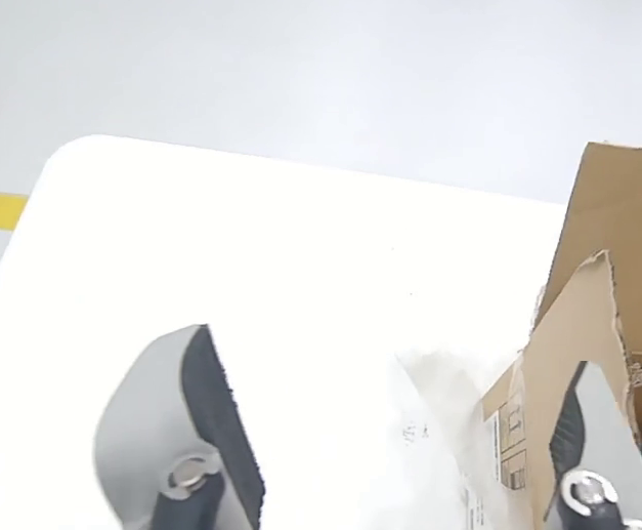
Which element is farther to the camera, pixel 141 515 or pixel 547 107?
pixel 547 107

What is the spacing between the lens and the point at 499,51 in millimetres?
1629

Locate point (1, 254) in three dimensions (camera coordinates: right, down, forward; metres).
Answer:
(-0.741, -0.019, 1.261)

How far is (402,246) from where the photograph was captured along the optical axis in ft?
1.697

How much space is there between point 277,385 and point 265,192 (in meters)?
0.215

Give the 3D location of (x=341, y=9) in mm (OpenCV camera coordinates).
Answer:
(71, -794, 1706)

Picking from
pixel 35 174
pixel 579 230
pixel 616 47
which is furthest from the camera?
pixel 616 47

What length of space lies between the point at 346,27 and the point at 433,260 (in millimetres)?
1361

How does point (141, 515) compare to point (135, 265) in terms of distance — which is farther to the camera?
point (135, 265)

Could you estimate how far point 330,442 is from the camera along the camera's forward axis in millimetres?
414

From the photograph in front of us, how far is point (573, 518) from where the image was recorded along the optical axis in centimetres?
7.8

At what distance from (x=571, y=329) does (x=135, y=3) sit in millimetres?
1808

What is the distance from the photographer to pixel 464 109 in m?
1.499

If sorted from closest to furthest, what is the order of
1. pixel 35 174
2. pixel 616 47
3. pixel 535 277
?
1. pixel 535 277
2. pixel 35 174
3. pixel 616 47

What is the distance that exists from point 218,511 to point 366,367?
0.372 meters

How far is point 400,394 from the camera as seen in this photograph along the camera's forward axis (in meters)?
0.434

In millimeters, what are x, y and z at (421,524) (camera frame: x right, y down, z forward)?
(81, 215, 373)

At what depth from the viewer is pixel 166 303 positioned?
488 mm

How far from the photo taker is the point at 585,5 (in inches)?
69.48

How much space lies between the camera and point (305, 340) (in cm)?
46.4

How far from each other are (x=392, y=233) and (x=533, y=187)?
0.994m

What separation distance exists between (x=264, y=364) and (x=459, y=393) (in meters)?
0.182

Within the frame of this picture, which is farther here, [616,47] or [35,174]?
[616,47]
